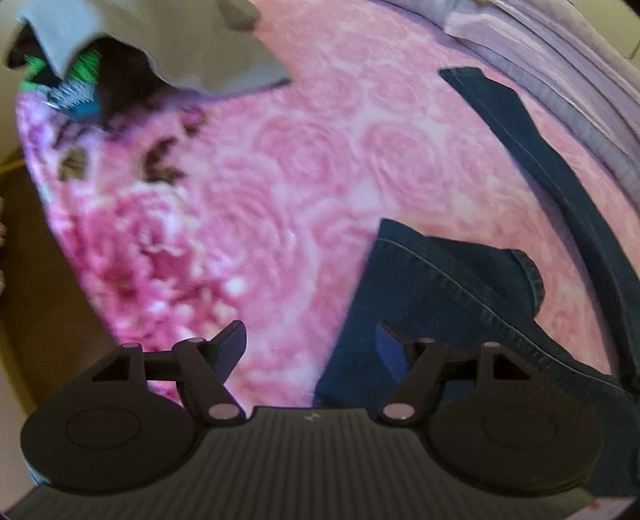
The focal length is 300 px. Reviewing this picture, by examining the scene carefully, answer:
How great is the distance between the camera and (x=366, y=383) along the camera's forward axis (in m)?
0.195

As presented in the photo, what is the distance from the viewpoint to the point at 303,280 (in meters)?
0.231

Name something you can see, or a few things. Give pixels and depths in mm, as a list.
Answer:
- grey garment (172, 44): 229 mm
- pink rose bedspread (280, 168): 270 mm

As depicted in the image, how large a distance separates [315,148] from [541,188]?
33.5 cm

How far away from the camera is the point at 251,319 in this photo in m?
0.211

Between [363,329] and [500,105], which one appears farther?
[500,105]

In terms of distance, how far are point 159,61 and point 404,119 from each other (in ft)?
0.950

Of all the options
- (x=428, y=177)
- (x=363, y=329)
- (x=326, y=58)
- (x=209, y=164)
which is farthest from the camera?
(x=326, y=58)

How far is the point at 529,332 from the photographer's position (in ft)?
0.722

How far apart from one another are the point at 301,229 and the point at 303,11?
0.511 m

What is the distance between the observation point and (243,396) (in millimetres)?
187

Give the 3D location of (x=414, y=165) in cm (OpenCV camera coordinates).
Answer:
(11.0, -10.3, 30.3)

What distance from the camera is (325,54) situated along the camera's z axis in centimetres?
37.8

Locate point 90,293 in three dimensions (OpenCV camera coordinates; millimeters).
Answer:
(-184, 28, 197)

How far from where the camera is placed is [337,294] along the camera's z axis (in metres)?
0.231

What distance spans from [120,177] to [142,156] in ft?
0.101

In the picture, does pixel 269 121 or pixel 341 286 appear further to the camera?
pixel 269 121

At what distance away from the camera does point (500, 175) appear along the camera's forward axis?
32.7cm
